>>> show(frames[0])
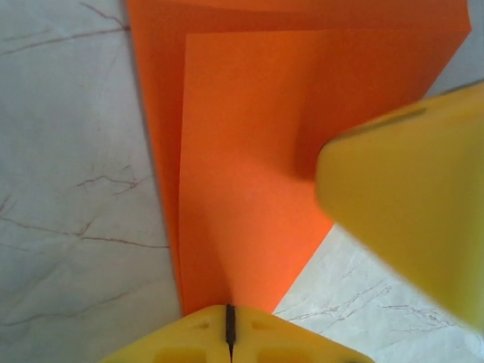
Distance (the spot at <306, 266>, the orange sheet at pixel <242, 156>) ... 4.3 centimetres
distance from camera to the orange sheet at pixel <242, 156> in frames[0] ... 8.2 centimetres
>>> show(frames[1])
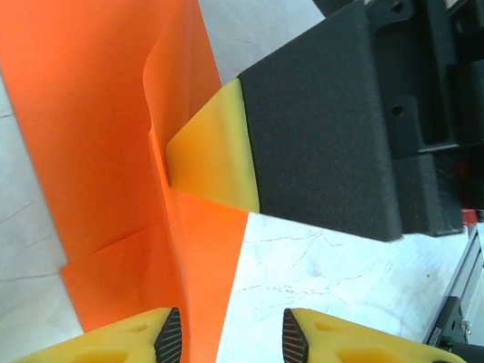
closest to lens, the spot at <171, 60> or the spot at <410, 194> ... the spot at <410, 194>
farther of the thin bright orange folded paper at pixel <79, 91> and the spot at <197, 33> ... the spot at <197, 33>
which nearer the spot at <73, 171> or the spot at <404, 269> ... the spot at <73, 171>
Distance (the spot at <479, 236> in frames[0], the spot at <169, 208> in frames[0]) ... 5.6 centimetres
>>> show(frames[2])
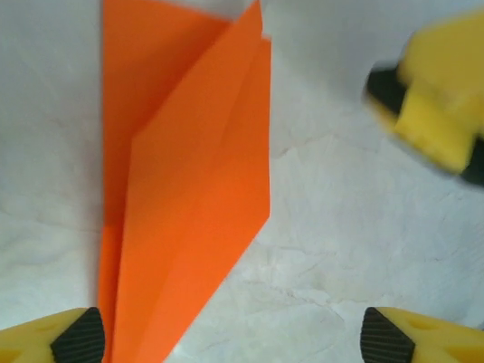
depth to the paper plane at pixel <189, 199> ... 17.9 centimetres
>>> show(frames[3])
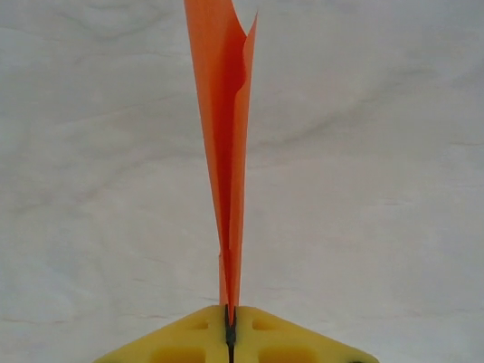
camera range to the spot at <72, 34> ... 28.3 centimetres
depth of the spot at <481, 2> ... 28.1 centimetres
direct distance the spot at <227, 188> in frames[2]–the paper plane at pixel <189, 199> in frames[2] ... 2.4 centimetres
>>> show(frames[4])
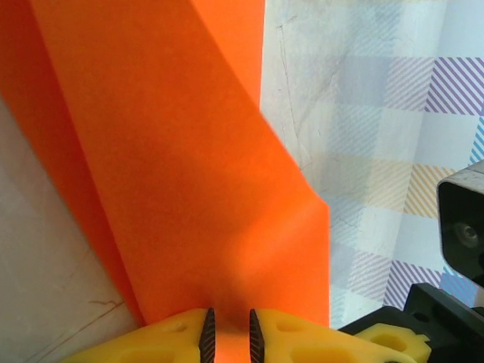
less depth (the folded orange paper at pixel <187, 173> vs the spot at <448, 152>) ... the folded orange paper at pixel <187, 173>
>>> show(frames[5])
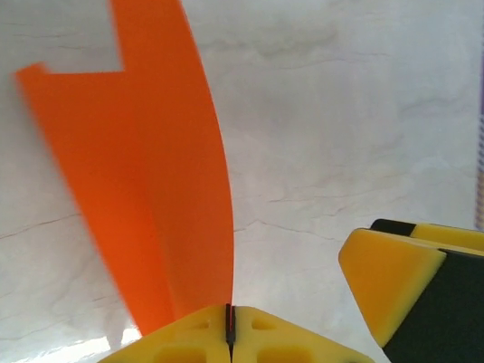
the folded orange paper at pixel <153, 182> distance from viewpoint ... 20.4 centimetres
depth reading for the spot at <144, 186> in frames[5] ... 20.0 centimetres
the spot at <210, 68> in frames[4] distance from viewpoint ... 7.0 centimetres
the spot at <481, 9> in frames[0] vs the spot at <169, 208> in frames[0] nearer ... the spot at <169, 208> in frames[0]
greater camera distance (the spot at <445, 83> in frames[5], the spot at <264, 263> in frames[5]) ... the spot at <445, 83> in frames[5]
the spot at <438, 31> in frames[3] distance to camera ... 27.9 centimetres
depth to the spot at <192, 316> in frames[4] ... 8.1 centimetres
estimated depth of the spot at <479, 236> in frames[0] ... 5.2 centimetres
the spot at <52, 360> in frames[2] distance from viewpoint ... 6.6 centimetres
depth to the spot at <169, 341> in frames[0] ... 7.0 centimetres
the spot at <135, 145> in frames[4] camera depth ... 6.5 centimetres
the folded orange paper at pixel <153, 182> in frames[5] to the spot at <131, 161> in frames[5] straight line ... 1.8 centimetres
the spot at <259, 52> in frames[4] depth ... 10.0 centimetres
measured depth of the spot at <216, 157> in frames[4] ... 7.8 centimetres
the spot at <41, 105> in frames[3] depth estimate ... 27.7 centimetres
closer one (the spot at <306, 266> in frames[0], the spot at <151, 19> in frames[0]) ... the spot at <151, 19> in frames[0]
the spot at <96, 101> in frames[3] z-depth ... 27.7 centimetres
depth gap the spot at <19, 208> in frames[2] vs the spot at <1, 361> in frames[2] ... 6.4 centimetres
